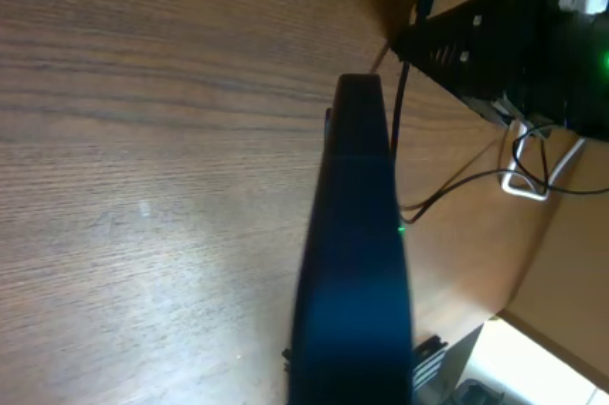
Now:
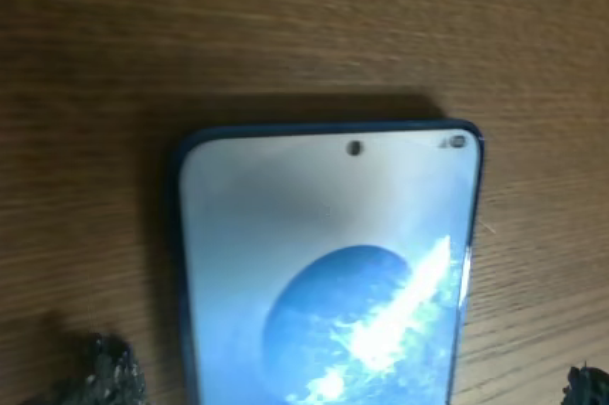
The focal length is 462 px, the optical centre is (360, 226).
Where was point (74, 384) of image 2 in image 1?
on the gripper
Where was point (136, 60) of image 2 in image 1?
out of view
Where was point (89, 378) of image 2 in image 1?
on the gripper
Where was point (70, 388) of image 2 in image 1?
on the gripper
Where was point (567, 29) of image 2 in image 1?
out of view
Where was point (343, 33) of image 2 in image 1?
out of view
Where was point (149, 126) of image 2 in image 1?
out of view
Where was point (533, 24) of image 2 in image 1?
out of view
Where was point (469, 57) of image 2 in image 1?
out of view
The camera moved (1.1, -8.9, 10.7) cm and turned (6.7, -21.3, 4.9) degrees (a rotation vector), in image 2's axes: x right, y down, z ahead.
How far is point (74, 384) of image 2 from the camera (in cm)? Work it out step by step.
Match in image 1: it moves with the camera, so can't triangulate
Depth by eye ≈ 8.0 cm
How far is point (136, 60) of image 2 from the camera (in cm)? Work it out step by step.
Match in image 1: out of view, so can't triangulate
Depth by eye ≈ 8.2 cm
